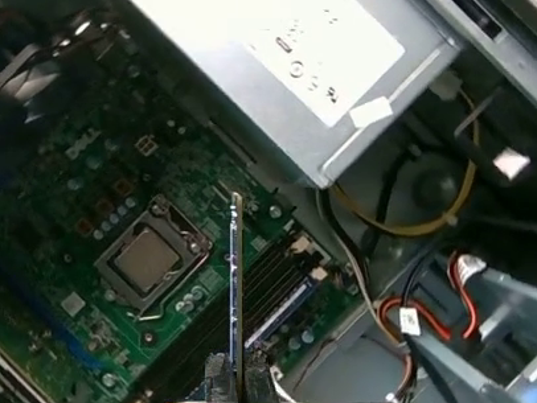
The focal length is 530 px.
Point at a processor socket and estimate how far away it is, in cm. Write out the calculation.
Position in the image: (160, 249)
Edges: (116, 292), (187, 221)
Size in pixels = sqrt((187 - 116)^2 + (292 - 221)^2) = 100 px
Actual size: about 6.5 cm
Distance = focal length * actual size / size in pixels = 530 * 6.5 / 100 = 34.5 cm
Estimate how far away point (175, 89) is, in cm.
35.0
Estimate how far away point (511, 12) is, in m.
0.191
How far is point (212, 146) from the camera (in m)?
0.348
